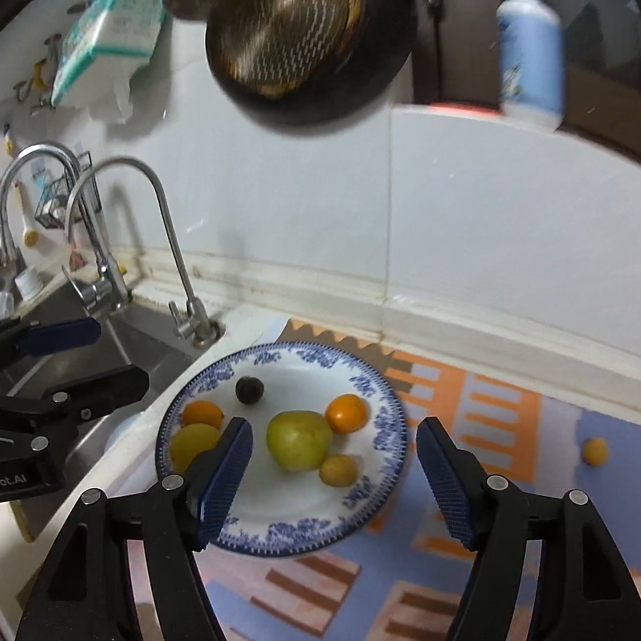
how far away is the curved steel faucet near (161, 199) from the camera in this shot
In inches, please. 10.4 inches.
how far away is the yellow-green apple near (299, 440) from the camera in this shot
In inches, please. 7.9 inches.
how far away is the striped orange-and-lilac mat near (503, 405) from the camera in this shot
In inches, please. 10.2 inches.
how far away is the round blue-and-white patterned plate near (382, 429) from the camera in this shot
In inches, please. 9.6 inches.
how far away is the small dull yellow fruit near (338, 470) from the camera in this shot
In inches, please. 8.1 inches.
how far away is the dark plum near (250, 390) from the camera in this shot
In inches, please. 10.5 inches.
